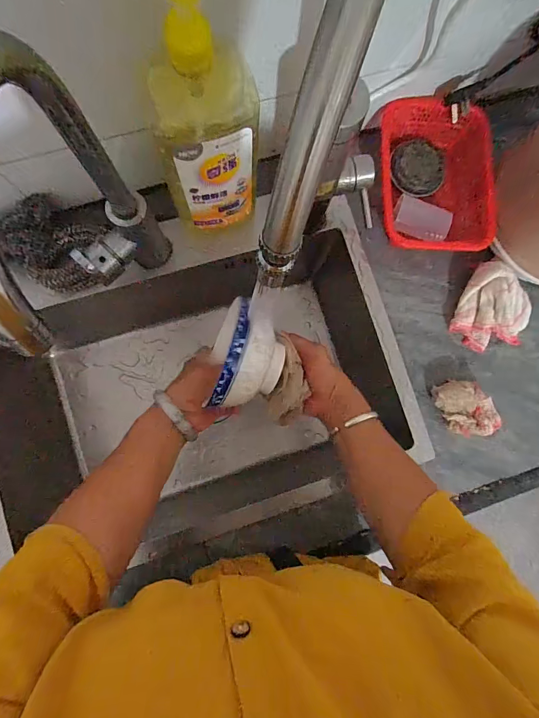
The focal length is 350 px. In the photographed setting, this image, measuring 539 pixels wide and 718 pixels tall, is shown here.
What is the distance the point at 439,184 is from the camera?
0.50m

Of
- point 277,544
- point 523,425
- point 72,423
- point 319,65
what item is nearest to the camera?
point 319,65

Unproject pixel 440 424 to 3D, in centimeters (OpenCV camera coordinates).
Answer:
(24.0, 9.2, 48.9)

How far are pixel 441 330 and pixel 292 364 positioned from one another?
0.812 feet

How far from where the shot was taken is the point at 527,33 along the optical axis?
1.355 ft

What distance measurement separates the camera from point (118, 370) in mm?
668

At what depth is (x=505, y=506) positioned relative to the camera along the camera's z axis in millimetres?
1216

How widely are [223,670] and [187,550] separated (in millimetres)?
257

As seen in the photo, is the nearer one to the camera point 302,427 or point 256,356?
point 256,356

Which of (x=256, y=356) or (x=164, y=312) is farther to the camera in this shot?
(x=164, y=312)

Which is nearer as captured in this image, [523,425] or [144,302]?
[523,425]

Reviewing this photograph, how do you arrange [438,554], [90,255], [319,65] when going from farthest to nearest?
[90,255] > [438,554] > [319,65]

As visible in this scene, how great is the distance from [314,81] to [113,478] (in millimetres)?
342

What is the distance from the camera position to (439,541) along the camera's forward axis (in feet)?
1.04

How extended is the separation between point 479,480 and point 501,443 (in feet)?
0.20

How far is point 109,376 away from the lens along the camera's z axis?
0.66 m

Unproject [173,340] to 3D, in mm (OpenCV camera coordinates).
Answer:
(-184, -35, 684)

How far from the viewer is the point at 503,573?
293mm

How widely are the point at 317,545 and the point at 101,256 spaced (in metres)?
0.44

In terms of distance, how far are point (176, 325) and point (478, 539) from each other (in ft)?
1.85

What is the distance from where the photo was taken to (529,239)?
46.0 centimetres

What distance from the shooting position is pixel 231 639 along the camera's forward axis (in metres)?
0.23

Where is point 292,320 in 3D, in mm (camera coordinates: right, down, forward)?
(44, -74, 688)
